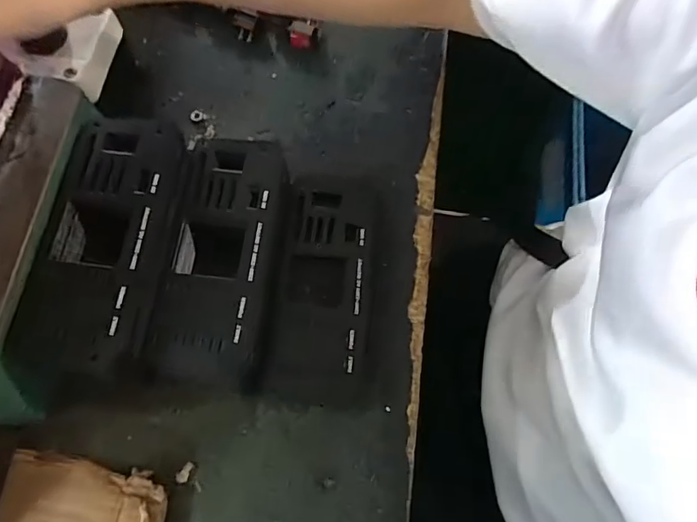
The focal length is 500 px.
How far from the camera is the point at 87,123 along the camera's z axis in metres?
0.296

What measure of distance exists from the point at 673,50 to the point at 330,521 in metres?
0.300

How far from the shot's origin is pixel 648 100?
0.886 ft

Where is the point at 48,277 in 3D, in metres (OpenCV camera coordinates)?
(-0.157, 0.008, 0.265)

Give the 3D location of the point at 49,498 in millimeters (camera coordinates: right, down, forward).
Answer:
(-167, 133, 282)

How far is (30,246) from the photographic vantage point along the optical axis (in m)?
0.270

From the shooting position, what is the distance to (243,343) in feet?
0.897

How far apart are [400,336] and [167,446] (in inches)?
5.98

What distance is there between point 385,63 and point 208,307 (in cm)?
22.6

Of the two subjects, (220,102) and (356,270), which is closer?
(356,270)

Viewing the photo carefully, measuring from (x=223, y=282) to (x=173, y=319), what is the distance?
3.3 centimetres

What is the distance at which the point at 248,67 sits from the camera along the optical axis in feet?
1.232

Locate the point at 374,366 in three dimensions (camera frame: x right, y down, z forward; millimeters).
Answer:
(16, 64, 300)

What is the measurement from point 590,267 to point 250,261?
0.838ft

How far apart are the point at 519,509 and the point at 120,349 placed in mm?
328

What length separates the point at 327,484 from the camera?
286 mm

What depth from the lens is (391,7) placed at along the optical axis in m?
0.310

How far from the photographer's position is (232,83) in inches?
14.70

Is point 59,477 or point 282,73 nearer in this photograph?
point 59,477

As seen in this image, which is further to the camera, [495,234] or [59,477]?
[495,234]

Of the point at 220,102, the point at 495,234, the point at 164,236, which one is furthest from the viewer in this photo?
the point at 495,234

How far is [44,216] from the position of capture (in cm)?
27.6

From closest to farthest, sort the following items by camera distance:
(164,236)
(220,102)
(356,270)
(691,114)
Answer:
1. (691,114)
2. (164,236)
3. (356,270)
4. (220,102)
